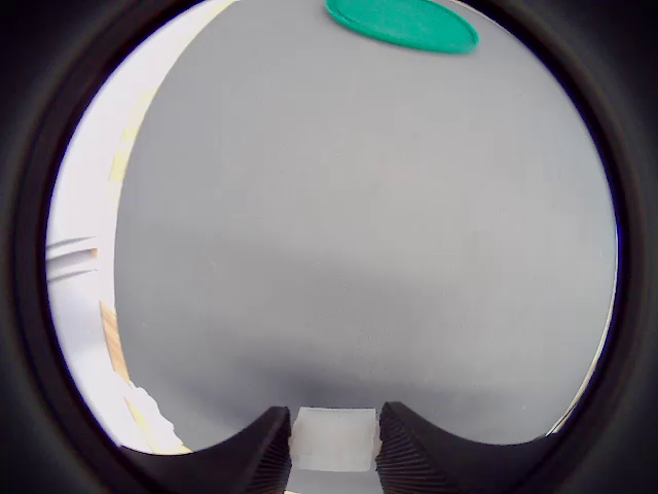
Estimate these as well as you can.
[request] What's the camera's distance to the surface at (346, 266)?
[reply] 97 millimetres
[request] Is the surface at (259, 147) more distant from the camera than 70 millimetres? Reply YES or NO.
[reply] YES
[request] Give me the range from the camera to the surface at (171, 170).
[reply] 103 millimetres
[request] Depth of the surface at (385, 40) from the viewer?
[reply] 83 millimetres
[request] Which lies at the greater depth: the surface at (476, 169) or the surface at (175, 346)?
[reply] the surface at (175, 346)
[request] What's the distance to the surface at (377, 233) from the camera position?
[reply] 94 millimetres
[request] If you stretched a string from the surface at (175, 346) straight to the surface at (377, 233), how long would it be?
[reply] 105 millimetres
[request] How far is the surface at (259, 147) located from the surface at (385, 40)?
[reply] 74 millimetres
